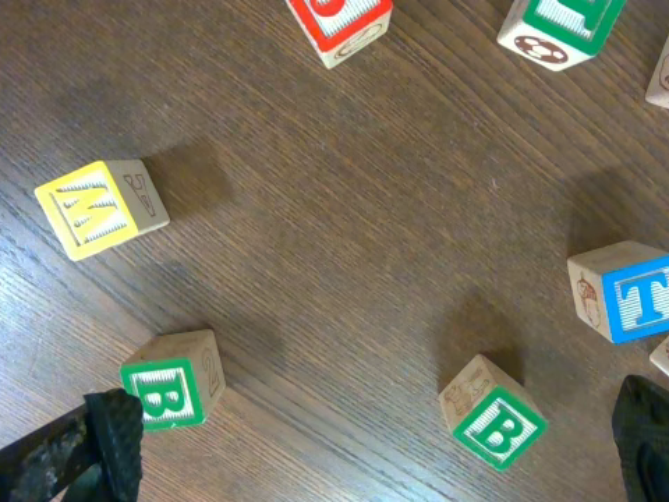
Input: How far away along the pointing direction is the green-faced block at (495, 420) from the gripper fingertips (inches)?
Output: 2.6 inches
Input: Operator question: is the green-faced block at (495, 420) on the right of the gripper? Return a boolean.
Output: true
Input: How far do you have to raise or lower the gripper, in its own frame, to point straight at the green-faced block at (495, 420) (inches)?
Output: 2.9 inches down
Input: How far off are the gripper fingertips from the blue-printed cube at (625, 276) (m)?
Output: 0.131 metres
